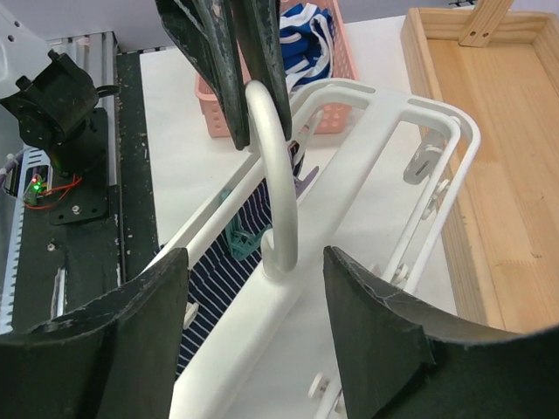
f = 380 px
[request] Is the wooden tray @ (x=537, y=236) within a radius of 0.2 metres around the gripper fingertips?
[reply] no
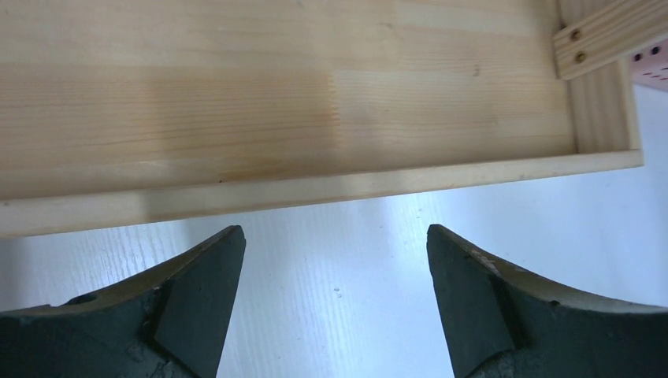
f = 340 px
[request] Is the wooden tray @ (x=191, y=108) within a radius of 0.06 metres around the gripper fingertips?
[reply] no
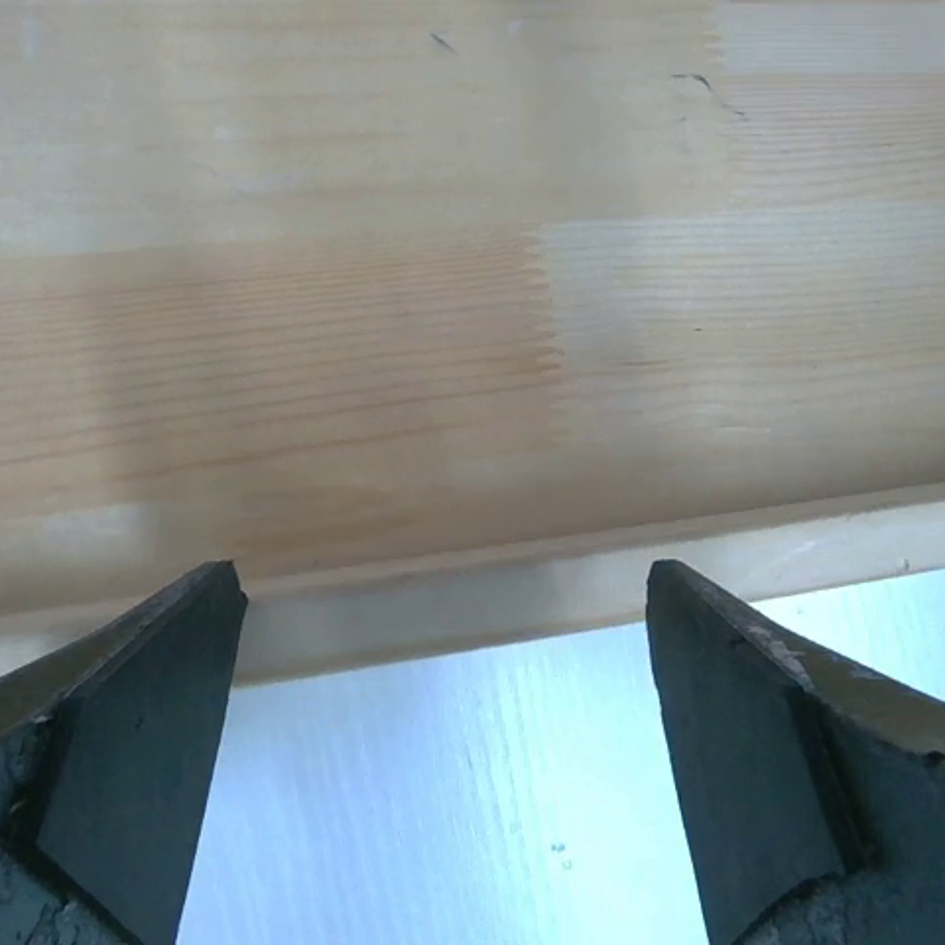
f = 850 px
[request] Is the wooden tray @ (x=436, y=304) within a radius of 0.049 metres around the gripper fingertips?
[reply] no
